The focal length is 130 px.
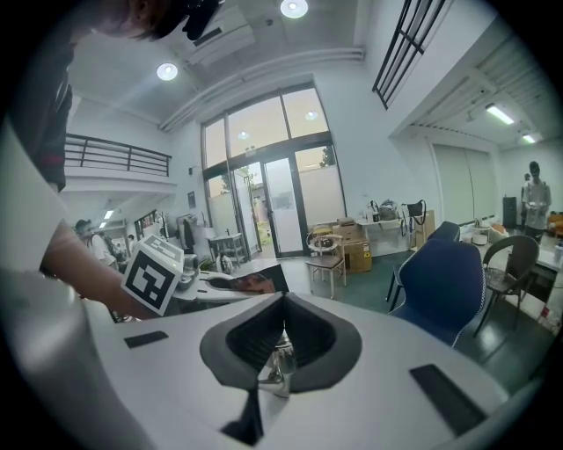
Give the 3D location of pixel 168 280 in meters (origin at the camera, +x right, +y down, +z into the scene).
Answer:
(-0.132, 0.063, 0.117)

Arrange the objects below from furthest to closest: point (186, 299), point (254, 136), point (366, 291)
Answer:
point (254, 136) → point (366, 291) → point (186, 299)

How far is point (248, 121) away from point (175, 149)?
8.962 ft

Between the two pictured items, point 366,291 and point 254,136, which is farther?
point 254,136

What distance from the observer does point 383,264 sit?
2.069 meters

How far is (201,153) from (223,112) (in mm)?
1500

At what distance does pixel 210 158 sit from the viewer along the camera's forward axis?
3.557 metres

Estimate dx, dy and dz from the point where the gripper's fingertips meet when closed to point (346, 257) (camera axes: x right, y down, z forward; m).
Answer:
(1.041, 0.473, 1.962)

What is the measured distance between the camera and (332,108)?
8.092ft

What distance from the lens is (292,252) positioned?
3.382 m

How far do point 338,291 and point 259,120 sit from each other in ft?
14.265

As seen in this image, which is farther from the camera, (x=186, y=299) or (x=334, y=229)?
(x=334, y=229)

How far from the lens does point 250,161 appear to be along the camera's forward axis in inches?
128.08

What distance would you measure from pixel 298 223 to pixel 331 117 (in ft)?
8.908

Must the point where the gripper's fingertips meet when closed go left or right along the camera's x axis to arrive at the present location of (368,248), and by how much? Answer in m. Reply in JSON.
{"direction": "right", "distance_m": 1.362}

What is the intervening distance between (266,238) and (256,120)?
3454 mm

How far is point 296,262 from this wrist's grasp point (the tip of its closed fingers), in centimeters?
305.3

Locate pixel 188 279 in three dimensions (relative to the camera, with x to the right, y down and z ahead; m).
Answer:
(-0.132, 0.074, 0.154)

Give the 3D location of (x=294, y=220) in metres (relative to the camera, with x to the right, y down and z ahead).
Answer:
(0.254, -0.134, 3.277)

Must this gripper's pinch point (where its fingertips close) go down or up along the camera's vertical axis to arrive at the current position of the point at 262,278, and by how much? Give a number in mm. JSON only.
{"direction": "down", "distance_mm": 35}

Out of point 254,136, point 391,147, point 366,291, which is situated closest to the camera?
point 366,291

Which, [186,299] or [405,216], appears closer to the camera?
[186,299]

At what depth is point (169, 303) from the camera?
0.123 meters

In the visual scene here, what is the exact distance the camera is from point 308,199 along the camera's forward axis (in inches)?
124.25

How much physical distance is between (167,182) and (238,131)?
2.769 metres

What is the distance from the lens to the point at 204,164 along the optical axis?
139.91 inches

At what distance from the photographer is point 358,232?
7.793 feet
